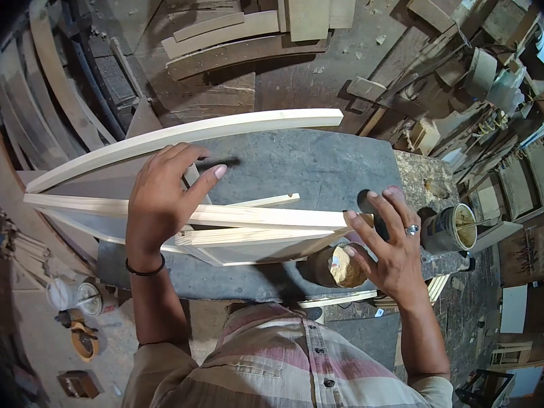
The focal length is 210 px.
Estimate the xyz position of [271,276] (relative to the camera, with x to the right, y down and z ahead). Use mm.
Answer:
(-2, 356, 997)

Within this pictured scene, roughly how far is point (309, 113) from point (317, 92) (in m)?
0.672

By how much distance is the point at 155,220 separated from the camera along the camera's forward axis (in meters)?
0.194

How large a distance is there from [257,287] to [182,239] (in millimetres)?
384

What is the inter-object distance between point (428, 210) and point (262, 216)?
0.827 metres

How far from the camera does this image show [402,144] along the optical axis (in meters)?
1.048

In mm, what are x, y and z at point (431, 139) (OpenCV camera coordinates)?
(868, -358, 878)

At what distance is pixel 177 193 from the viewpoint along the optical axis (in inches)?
8.20

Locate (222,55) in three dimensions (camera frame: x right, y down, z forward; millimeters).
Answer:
(-165, -478, 549)

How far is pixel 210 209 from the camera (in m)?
0.241

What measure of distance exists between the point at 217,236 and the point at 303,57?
72.7 centimetres

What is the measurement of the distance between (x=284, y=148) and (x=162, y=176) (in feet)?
1.975

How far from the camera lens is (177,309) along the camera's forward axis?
26.8 centimetres

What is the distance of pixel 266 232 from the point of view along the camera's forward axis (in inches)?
10.40

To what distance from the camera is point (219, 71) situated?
0.700 meters

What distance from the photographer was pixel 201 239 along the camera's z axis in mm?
255

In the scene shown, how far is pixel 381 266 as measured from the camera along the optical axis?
0.777 ft

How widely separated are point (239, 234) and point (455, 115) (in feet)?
4.681
